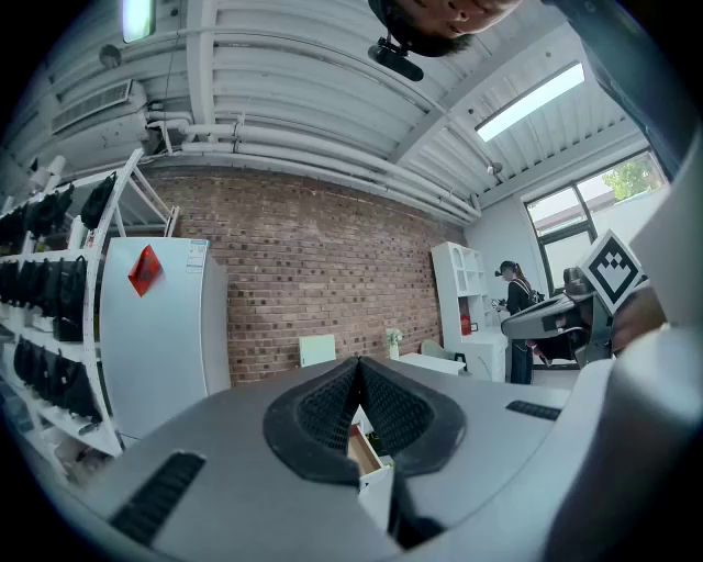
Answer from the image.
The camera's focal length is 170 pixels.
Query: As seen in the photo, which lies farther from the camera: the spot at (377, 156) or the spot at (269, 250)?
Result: The spot at (377, 156).
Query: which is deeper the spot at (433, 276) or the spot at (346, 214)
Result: The spot at (433, 276).
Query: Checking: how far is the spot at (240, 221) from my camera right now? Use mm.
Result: 1112 mm.
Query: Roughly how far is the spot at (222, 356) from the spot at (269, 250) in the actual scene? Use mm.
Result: 793 mm.
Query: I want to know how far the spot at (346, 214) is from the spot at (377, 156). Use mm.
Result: 853 mm.
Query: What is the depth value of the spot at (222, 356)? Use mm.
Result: 743 mm.
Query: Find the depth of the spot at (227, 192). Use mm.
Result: 1090 mm.
